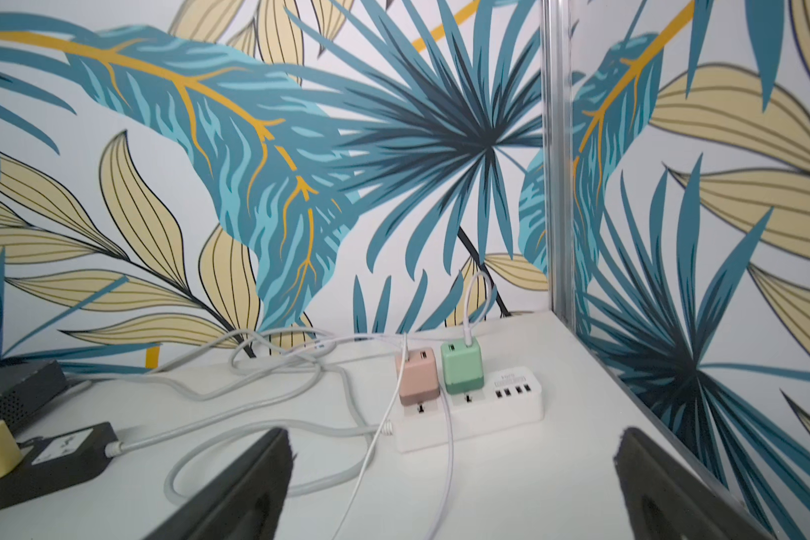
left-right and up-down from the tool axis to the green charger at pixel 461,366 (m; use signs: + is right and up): (0.01, -0.17)
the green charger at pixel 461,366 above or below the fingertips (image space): above
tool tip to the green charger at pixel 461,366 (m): 0.26
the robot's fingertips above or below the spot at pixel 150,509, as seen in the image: above
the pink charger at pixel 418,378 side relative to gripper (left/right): left
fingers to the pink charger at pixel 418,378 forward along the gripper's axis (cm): 19
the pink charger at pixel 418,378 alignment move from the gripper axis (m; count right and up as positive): (-0.04, -0.17)
